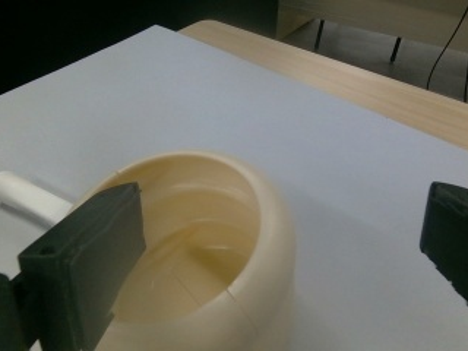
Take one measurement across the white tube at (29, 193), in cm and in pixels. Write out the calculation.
Actual size ≈ 2.1 cm
Opposite edges: (22, 209), (34, 184)
Size in pixels = √((34 − 22)² + (209 − 184)²) = 28 px
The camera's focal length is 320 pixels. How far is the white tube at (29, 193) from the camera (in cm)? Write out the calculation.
Depth = focal length × actual size / size in pixels = 320 × 2.1 / 28 = 24.0 cm
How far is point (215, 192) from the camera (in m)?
0.165
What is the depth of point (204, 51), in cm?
43.0
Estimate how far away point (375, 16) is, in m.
1.322
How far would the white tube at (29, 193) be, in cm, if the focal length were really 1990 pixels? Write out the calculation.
Depth = focal length × actual size / size in pixels = 1990 × 2.1 / 28 = 149.2 cm
